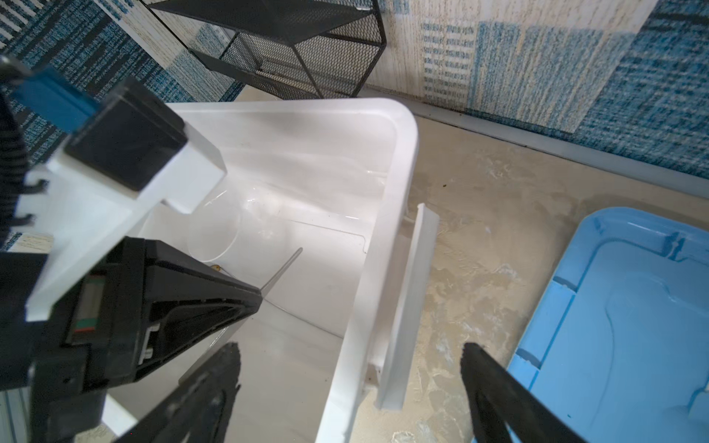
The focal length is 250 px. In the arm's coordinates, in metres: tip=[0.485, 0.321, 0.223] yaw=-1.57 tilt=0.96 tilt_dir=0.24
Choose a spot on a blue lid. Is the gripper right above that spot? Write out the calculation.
Blue lid: at (611, 357)
Spot straight below the gripper: (366, 358)
Offset right in the image ≈ 0.170 m
Offset up in the image ≈ -0.003 m
Image right, in the arm's axes = (cos(yaw), sin(yaw)) = (cos(-1.57), sin(-1.57)) = (0.001, -1.000)
Image up, in the arm's axes = (-sin(yaw), cos(yaw)) = (1.000, 0.001)
Move = offset right × image right + offset up × image up = 0.170 × (0.001, -1.000) + (-0.003) × (1.000, 0.001) = (-0.003, -0.170) m
Goal = tip + move = (0.485, 0.321) + (-0.003, -0.170) = (0.482, 0.151) m
Distance to move = √((-0.003)² + (-0.170)²) = 0.170 m
Lined up (within 0.02 m)? 0.170 ≥ 0.02, so no
